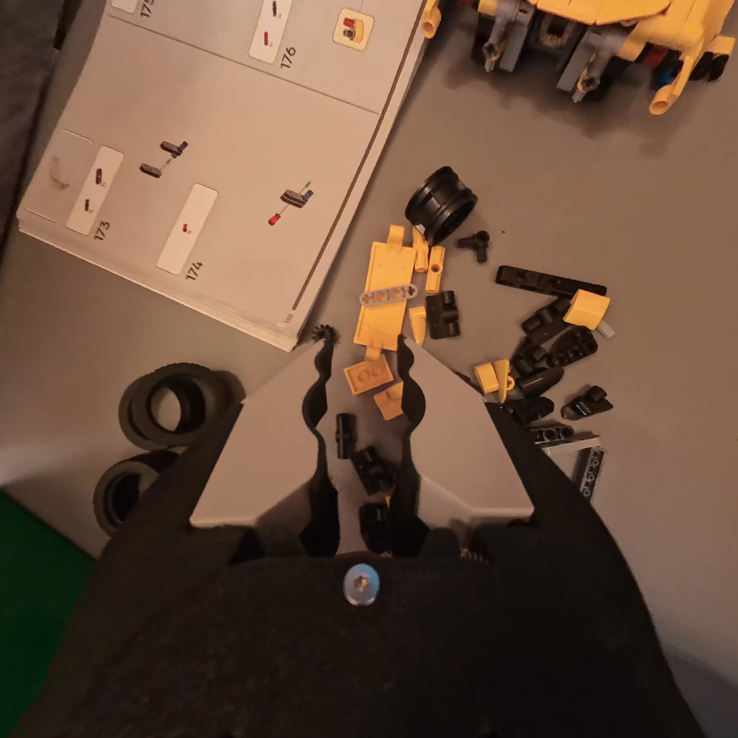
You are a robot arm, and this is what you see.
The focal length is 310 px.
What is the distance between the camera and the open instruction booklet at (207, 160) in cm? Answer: approximately 18.1 centimetres
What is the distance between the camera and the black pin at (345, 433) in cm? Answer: approximately 16.7 centimetres
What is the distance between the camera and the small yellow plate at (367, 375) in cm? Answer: approximately 17.0 centimetres
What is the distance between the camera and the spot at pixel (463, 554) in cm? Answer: approximately 6.6 centimetres
